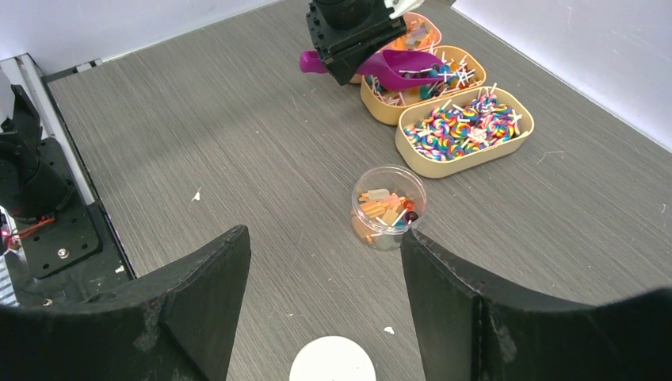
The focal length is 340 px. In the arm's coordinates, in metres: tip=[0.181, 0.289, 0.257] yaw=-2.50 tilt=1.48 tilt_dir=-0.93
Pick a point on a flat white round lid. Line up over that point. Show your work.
Flat white round lid: pixel (332, 361)
Going straight down, the gripper lands at: (318, 345)
Error right in the picture ≈ 0.013 m
Error up in the picture ≈ -0.014 m
Picture right, in the arm's axes = (cos(yaw), sin(yaw)) = (cos(-2.50), sin(-2.50)) = (-0.801, -0.598)
Picture up, in the arm's axes = (-sin(yaw), cos(yaw)) = (0.598, -0.801)
Move = error right × picture right + error up × picture up = 0.013 × (-0.801, -0.598) + (-0.014) × (0.598, -0.801) = (-0.019, 0.003) m
Target = tip + move = (0.181, 0.289) + (-0.019, 0.003) = (0.162, 0.292) m
Distance to move = √((-0.019)² + 0.003²) = 0.019 m
Lined up to begin with (within 0.02 m)? 0.019 < 0.02, so yes
